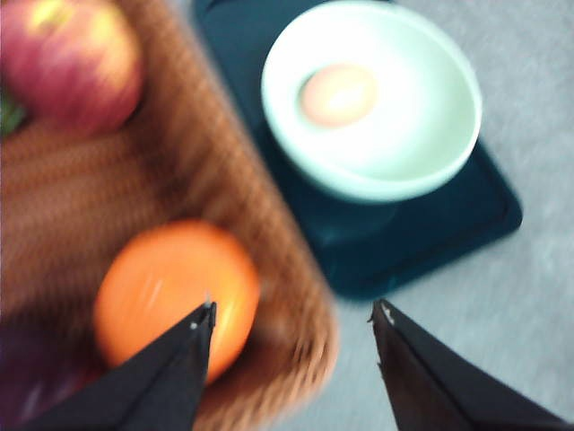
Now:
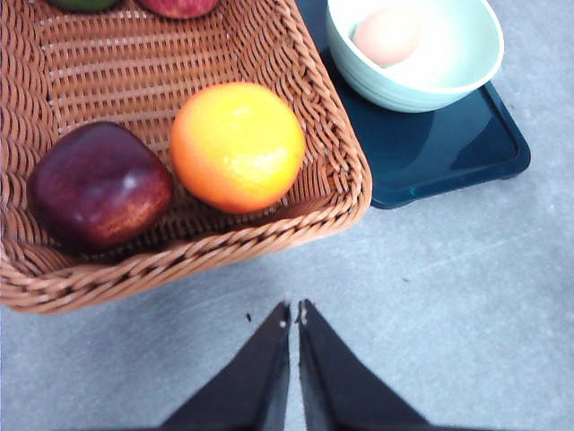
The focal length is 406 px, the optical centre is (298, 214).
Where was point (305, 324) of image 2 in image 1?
on the gripper
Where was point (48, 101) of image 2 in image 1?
out of view
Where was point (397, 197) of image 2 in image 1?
[377, 290]
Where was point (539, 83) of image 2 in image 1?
[527, 111]
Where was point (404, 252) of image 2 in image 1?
hidden
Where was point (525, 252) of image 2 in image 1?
[523, 326]
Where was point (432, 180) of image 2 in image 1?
[414, 261]
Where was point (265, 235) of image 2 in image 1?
[222, 427]
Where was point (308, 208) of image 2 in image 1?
[271, 364]
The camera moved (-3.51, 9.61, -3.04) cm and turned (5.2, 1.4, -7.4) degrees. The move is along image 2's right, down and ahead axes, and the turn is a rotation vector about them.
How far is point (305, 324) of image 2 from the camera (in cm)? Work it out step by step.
In image 1: it moves with the camera, so can't triangulate
Estimated depth ≈ 10.8 cm
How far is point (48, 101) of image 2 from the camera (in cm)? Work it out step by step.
In image 1: out of view, so can't triangulate
Estimated depth ≈ 26.1 cm
